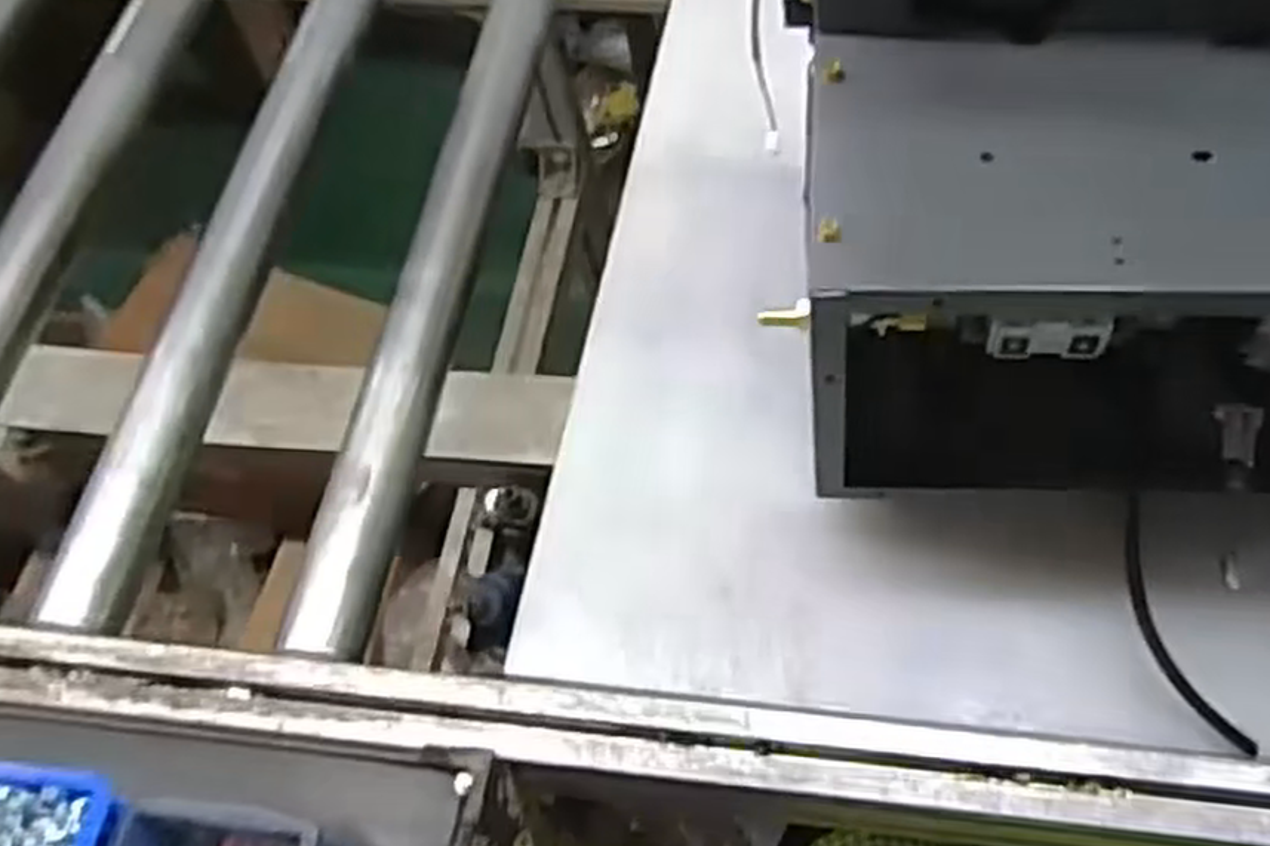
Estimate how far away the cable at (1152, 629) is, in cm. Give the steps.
Endpoints: (1127, 497), (1252, 760)
True size ≈ 14.3 cm
Size in the image = sqrt((1252 - 1127)^2 + (760 - 497)^2) = 291 px
Focal length ≈ 1110 px
Depth = focal length * true size / size in the image = 1110 * 14.3 / 291 = 54.5 cm
